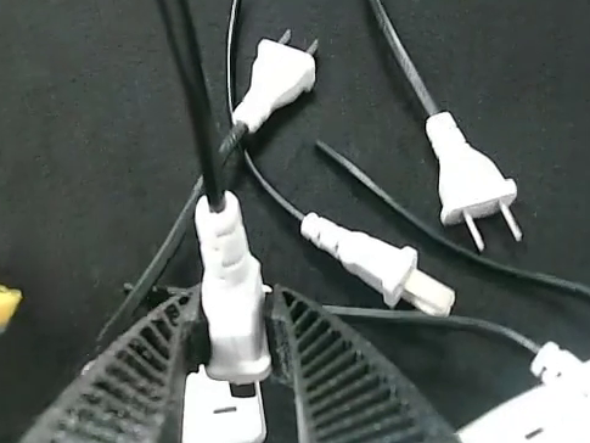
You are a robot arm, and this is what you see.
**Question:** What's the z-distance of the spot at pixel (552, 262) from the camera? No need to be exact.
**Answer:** 7 inches

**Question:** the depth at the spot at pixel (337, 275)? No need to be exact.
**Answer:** 7 inches

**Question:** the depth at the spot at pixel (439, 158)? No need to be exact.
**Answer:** 8 inches

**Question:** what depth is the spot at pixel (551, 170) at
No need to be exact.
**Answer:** 8 inches

